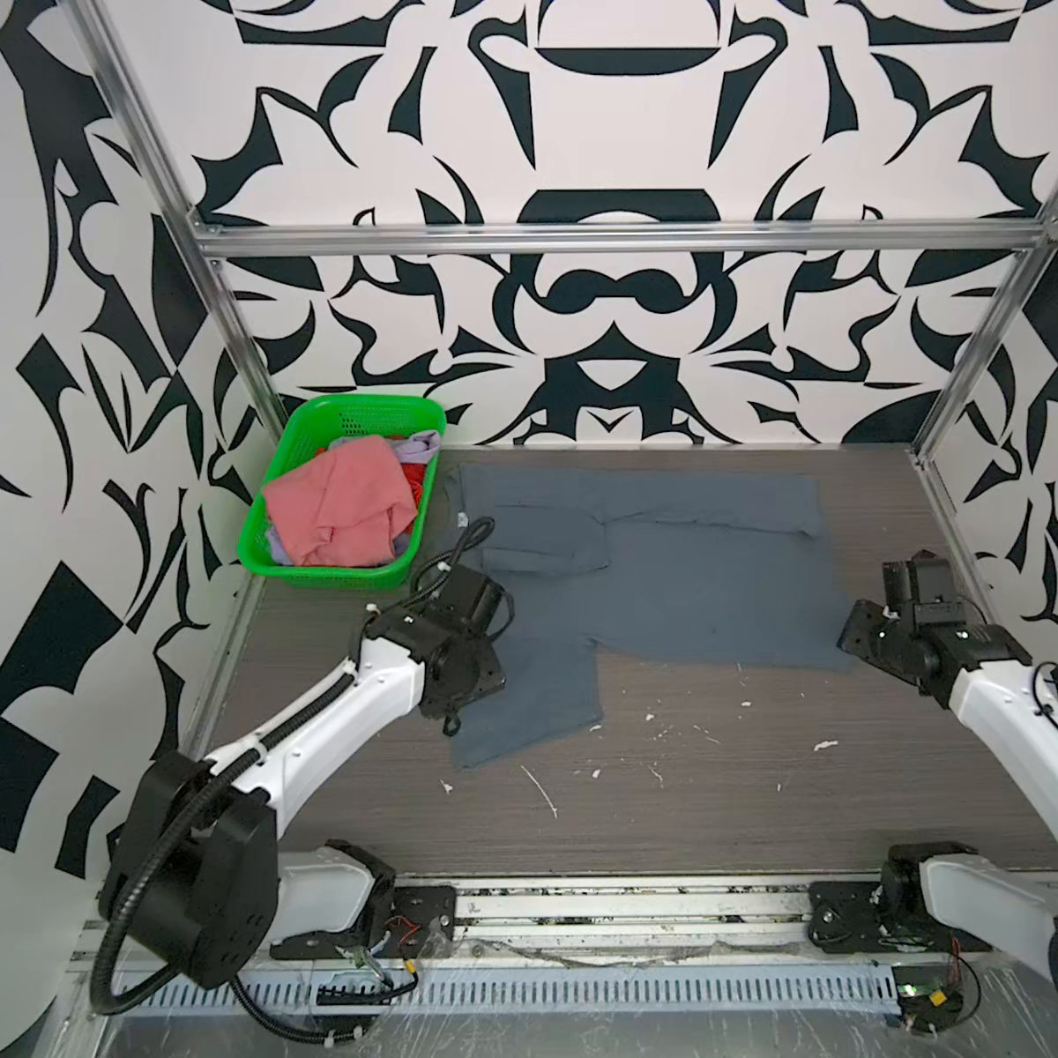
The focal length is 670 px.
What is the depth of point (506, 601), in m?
0.722
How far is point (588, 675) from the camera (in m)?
0.955
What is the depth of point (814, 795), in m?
0.846
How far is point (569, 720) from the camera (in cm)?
91.4
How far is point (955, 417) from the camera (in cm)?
118.9
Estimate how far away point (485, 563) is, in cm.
105.2
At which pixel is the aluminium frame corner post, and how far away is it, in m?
(942, 420), 1.202 m
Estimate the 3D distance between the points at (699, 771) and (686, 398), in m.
0.640
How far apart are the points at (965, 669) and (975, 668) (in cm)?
0.8
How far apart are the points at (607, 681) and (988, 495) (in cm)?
71.2
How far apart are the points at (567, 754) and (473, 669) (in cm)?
22.5
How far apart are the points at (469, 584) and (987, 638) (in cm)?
48.7
